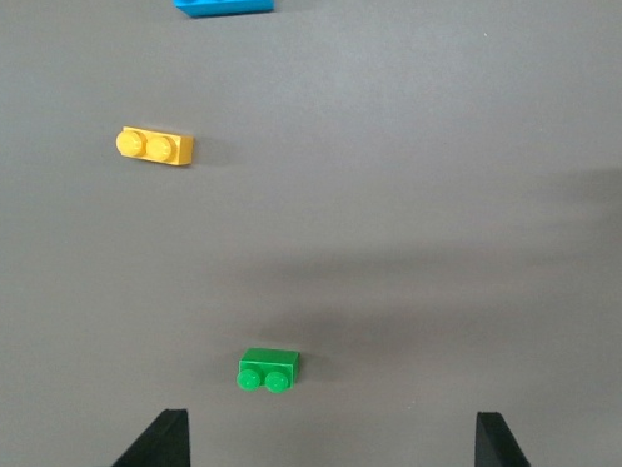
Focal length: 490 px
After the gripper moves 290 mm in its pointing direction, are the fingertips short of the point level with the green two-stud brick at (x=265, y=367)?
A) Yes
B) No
A
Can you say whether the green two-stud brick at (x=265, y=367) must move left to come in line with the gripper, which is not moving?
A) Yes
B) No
B
